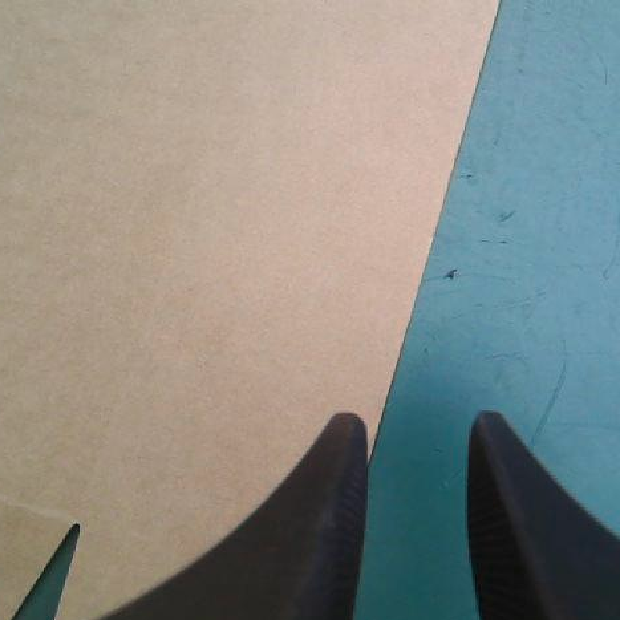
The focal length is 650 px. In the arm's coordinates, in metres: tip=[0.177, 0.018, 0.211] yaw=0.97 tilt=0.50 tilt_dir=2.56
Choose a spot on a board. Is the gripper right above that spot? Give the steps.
Board: at (182, 239)
Going straight down, the gripper lands at: (411, 417)
Error right in the picture ≈ -0.095 m
Error up in the picture ≈ 0.070 m
Picture right, in the arm's axes = (cos(yaw), sin(yaw)) = (cos(0.97), sin(0.97)) = (0.565, 0.825)
Picture up, in the arm's axes = (-sin(yaw), cos(yaw)) = (-0.825, 0.565)
Move = error right × picture right + error up × picture up = -0.095 × (0.565, 0.825) + 0.070 × (-0.825, 0.565) = (-0.111, -0.039) m
Target = tip + move = (0.177, 0.018) + (-0.111, -0.039) = (0.066, -0.021) m
Distance to move = √((-0.111)² + (-0.039)²) = 0.118 m
Lined up (within 0.02 m)? 0.118 ≥ 0.02, so no
